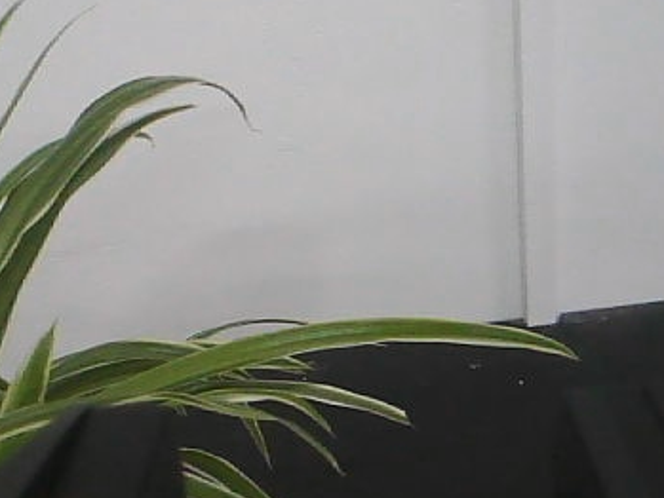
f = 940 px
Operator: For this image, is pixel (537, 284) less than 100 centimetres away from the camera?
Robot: yes
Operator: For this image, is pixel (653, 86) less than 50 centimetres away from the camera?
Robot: no
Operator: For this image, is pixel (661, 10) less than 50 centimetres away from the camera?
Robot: no
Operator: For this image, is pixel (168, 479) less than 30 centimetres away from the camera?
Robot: yes
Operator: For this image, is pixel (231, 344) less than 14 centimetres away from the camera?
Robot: no
